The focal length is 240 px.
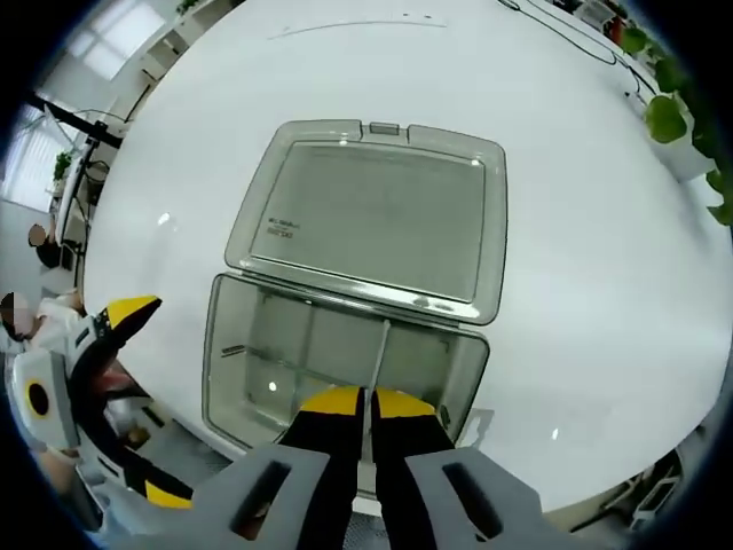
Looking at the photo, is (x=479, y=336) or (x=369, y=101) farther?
(x=369, y=101)

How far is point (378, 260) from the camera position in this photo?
133 mm

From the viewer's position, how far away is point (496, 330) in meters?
0.144

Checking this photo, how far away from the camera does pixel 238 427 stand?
5.27 inches

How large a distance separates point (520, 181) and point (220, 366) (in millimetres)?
259

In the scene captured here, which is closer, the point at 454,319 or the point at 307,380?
the point at 454,319

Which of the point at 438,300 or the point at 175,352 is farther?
the point at 175,352

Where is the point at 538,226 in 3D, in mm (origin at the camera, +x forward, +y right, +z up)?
(144, 127, 40)

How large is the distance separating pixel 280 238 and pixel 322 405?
0.101 meters

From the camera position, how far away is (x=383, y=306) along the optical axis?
121mm

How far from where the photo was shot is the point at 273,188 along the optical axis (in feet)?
0.492

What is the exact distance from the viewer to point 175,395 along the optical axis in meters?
0.184

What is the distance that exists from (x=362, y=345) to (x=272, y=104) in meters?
0.252

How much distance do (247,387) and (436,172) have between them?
213 millimetres

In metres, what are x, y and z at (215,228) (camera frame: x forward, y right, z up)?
(0.187, -0.139, 0.047)

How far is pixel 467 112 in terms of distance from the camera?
159 millimetres

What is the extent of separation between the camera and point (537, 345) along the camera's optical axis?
13.8 cm

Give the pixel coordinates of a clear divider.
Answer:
(377, 367)
